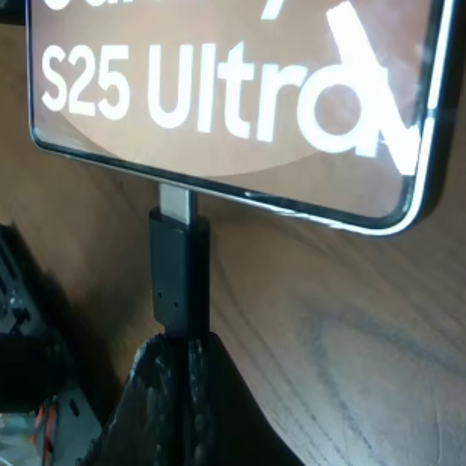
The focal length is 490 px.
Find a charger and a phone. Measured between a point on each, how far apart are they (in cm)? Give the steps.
Charger: pixel (180, 273), depth ≈ 9.0 cm
Phone: pixel (236, 64), depth ≈ 7.1 cm
Offset in the image plane ≈ 3.4 cm
Depth offset = 9.0 - 7.1 = 1.9 cm
Total distance = √(offset in the image plane² + depth offset²) = √(3.4² + 1.9²) = 3.9 cm
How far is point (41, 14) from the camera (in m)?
0.092
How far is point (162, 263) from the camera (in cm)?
9.3
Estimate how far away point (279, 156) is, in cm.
7.0
